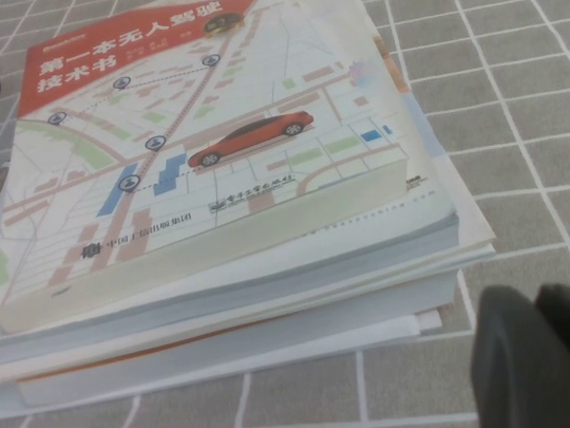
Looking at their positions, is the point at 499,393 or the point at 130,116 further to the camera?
the point at 130,116

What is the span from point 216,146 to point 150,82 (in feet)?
0.29

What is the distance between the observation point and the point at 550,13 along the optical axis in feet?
1.42

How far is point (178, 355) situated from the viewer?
27.1cm

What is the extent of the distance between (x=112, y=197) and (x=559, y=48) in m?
0.29

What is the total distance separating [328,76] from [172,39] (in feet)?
0.41

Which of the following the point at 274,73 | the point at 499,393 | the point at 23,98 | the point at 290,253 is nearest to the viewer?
the point at 499,393

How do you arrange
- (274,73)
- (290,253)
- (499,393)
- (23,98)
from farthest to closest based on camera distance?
(23,98) → (274,73) → (290,253) → (499,393)

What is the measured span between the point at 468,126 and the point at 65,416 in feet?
0.84

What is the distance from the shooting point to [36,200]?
313 mm

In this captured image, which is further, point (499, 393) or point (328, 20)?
point (328, 20)

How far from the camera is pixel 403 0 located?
49.1 centimetres

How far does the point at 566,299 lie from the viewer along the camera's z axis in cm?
10.0

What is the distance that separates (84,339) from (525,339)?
0.21 metres

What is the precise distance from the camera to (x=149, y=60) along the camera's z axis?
390 millimetres

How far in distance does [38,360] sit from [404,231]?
15.9 centimetres

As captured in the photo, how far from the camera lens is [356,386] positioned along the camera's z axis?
258 millimetres

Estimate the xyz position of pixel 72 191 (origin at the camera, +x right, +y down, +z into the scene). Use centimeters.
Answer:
(-10.3, -1.1, 30.9)

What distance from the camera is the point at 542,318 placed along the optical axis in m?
0.10

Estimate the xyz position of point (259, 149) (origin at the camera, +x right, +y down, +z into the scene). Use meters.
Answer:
(-0.012, -0.030, 0.293)

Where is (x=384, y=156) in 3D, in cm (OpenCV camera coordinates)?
(4.1, -2.3, 26.2)

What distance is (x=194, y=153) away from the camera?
30.5 centimetres
